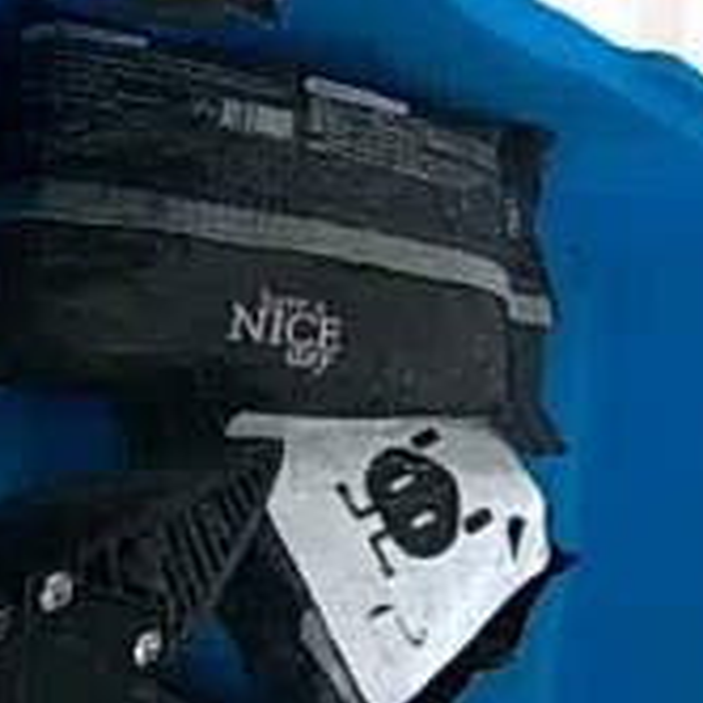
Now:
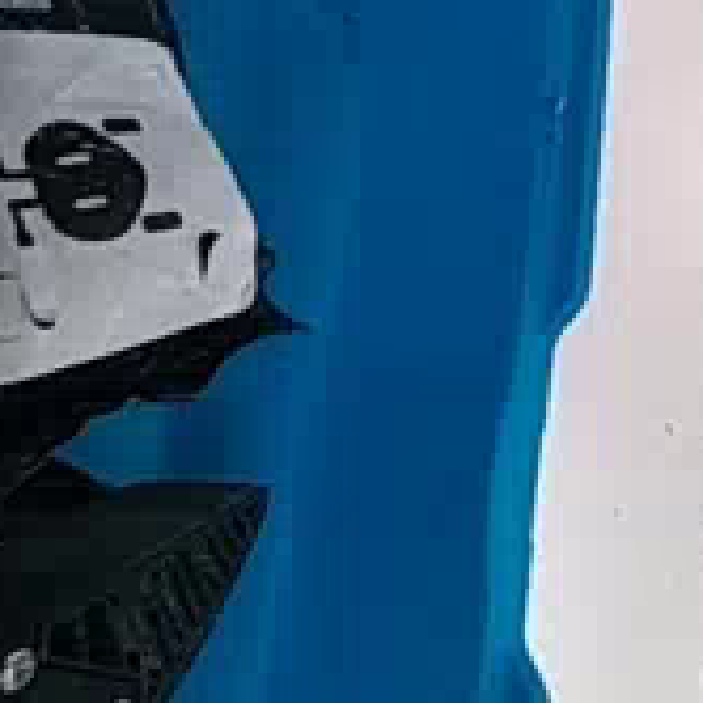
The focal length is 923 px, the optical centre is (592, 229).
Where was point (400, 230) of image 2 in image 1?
[635, 461]
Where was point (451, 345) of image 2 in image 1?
[692, 574]
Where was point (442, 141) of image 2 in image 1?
[670, 381]
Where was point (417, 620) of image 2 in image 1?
out of view
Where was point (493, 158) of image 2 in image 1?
out of view
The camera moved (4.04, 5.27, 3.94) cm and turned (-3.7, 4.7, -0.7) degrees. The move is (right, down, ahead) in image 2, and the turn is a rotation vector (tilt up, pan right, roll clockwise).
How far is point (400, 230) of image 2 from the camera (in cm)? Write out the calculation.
Same point in image 1: (635, 461)
Lens distortion: small
Without the rotation = (635, 461) rotated by (3.7, -4.7, 0.7) degrees = (557, 399)
Disparity in y = 399 - 230 = 169 px
Pixels from centre = 399 - 229 = 170 px
Depth = (focal length × move down - pixels from centre × move ahead) / disparity = (923 × 5.27 - 170 × 3.94) / 169 = (4864.21 - 669.8) / 169 = 4194.41 / 169 = 24.8 cm
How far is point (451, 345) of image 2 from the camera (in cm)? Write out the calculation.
Same point in image 1: (692, 574)
Lens distortion: small
Without the rotation = (692, 574) rotated by (3.7, -4.7, 0.7) degrees = (611, 507)
Disparity in y = 507 - 345 = 162 px
Pixels from centre = 507 - 229 = 278 px
Depth = (focal length × move down - pixels from centre × move ahead) / disparity = (923 × 5.27 - 278 × 3.94) / 162 = (4864.21 - 1095.32) / 162 = 3768.89 / 162 = 23.3 cm
